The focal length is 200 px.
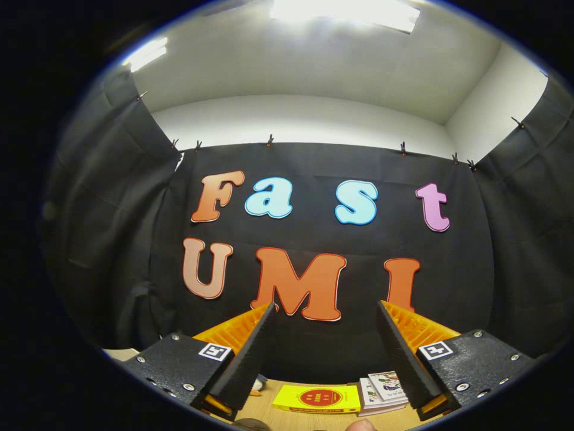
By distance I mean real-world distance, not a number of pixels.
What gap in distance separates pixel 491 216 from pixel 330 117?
6.612ft

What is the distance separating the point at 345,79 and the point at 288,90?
781 millimetres

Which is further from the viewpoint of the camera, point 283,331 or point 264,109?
point 264,109

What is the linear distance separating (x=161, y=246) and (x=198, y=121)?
2.084 meters

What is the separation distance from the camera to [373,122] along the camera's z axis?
6.363 ft

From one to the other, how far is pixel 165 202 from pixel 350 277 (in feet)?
3.871

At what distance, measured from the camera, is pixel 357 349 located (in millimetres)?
540

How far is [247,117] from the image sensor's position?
208.8 centimetres

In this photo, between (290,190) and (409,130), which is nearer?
(290,190)

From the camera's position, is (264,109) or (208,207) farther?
(264,109)

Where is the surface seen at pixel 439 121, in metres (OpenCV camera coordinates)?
(2.109, -1.658, 1.902)

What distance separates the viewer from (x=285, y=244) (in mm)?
799

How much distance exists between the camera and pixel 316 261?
73.2 centimetres

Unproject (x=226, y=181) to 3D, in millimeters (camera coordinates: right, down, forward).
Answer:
(-347, -217, 1068)

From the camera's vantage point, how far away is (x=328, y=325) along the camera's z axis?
2.019 ft

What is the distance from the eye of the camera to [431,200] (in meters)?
0.747

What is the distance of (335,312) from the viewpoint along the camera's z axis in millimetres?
628

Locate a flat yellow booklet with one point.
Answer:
[317, 398]
